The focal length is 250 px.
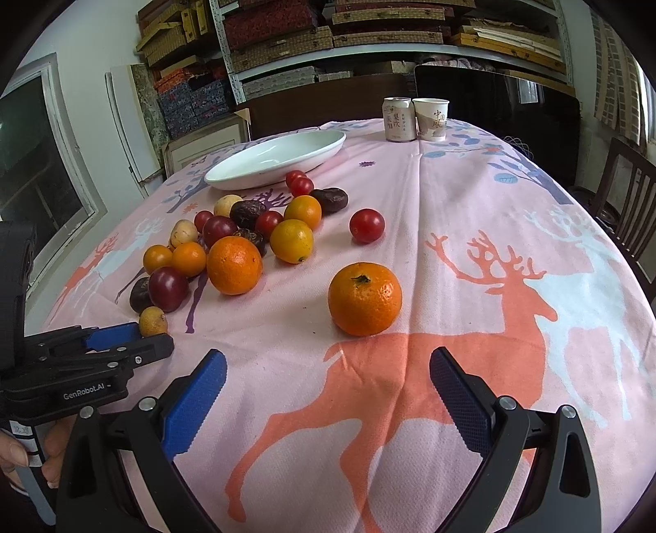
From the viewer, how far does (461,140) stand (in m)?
0.380

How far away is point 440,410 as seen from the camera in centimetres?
10.6

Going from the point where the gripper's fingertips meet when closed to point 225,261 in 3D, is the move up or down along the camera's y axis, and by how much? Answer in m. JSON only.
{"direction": "up", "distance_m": 0.050}

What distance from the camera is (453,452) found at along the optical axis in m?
0.088

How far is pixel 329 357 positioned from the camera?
0.144m

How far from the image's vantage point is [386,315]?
0.439 feet

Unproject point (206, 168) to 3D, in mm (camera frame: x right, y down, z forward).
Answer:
(-328, -295, 566)

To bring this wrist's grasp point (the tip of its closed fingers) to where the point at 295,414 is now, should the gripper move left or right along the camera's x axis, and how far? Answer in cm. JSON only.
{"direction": "left", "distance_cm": 1.9}

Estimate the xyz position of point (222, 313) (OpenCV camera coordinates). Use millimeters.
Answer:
(-86, 27, 188)

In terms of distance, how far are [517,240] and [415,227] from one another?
100mm

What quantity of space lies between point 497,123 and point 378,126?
0.805 m

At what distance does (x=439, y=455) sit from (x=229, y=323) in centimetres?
16.3

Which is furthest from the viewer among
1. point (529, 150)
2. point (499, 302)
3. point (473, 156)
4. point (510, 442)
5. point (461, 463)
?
point (529, 150)

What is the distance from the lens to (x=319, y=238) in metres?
0.236

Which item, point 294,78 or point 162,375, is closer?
point 162,375

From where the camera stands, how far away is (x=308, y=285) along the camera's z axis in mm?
193

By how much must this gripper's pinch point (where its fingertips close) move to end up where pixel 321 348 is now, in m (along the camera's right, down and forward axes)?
(-0.006, 0.005, 0.020)

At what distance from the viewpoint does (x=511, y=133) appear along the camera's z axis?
81.9 cm

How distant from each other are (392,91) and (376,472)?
1.310 metres

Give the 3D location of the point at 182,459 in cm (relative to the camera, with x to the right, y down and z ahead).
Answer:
(-8.6, 10.5, 10.0)

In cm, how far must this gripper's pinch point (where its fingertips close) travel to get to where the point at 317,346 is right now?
2.4

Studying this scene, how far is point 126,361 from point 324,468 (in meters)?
0.130

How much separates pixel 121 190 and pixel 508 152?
1.681 metres

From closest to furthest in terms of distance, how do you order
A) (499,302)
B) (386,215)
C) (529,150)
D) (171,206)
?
(499,302) → (386,215) → (171,206) → (529,150)

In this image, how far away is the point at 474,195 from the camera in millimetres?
237

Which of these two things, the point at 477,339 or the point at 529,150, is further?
the point at 529,150
